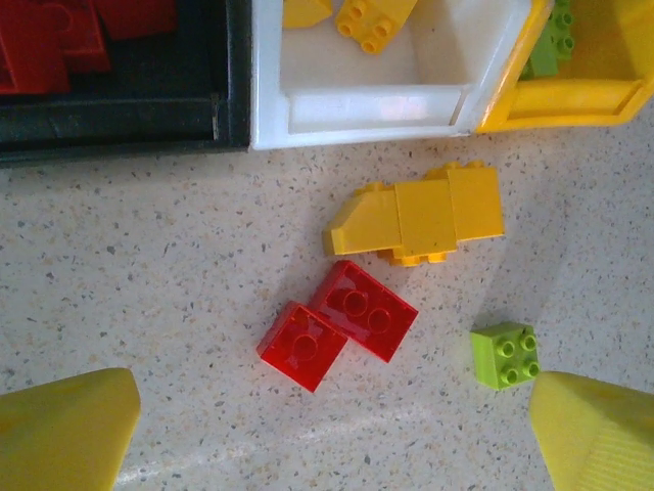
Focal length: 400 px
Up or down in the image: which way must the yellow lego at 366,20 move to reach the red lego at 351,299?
down
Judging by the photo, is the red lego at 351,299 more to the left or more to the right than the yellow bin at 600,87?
left
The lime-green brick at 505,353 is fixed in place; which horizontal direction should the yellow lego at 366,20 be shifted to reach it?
right
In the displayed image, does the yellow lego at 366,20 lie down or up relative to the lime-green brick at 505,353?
up
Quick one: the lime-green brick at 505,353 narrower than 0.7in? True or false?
false
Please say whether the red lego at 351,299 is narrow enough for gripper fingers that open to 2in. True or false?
true
